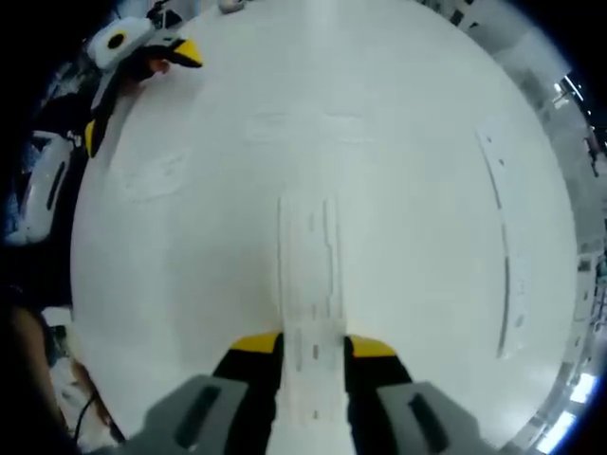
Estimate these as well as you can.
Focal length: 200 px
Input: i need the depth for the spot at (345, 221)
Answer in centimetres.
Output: 13.3 centimeters.
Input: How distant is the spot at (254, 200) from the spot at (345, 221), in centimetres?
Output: 6.4 centimeters.
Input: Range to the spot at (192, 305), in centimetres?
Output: 12.1 centimeters.
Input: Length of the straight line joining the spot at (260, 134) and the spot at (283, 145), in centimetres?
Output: 2.3 centimeters.
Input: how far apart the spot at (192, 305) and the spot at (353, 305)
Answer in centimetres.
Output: 11.4 centimeters.
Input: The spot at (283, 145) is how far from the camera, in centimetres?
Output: 13.9 centimeters.
